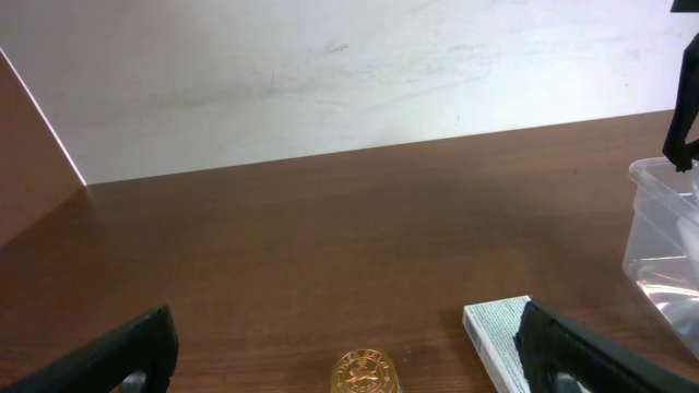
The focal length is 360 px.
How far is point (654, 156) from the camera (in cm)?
45.8
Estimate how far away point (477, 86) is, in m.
0.562
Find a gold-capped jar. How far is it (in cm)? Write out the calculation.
Position in the image: (365, 369)
Edges: (333, 371), (394, 371)
Apparent size = 394 - 333 = 61 px
Physical size ≈ 3.6 cm
Depth = focal length · physical size / apparent size = 360 · 3.6 / 61 = 21.2 cm
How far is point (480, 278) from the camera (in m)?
0.325
